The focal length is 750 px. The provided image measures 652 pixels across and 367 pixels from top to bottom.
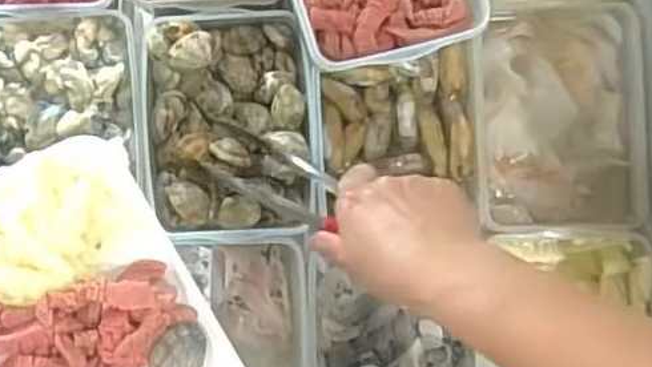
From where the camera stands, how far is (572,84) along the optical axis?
63.4cm

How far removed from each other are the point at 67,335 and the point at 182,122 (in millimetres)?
243

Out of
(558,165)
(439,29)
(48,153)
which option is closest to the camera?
(48,153)

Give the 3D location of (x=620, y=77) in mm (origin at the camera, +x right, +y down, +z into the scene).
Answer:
(223, -84, 638)

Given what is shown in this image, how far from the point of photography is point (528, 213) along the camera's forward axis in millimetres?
643

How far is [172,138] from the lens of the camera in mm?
586

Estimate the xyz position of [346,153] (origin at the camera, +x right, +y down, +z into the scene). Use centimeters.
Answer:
(1.3, -2.4, 60.5)

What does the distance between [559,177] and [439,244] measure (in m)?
0.226

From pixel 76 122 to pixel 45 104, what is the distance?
0.092 ft

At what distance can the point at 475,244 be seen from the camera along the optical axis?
1.413 feet

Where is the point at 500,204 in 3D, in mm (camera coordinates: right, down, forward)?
(135, 16, 644)

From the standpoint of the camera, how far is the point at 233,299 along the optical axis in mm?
617

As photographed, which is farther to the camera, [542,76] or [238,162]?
[542,76]

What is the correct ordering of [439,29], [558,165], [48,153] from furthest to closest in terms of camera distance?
[558,165] → [439,29] → [48,153]

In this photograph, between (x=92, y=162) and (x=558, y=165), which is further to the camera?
(x=558, y=165)

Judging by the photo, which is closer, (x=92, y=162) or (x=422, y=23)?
(x=92, y=162)

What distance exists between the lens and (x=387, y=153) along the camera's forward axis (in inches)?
24.39

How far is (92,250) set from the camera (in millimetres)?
407

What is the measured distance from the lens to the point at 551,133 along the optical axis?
2.070ft

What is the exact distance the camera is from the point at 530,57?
645 mm

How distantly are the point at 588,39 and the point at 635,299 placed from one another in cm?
20.3

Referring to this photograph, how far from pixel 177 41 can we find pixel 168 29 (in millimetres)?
14

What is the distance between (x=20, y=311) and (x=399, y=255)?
21.7cm
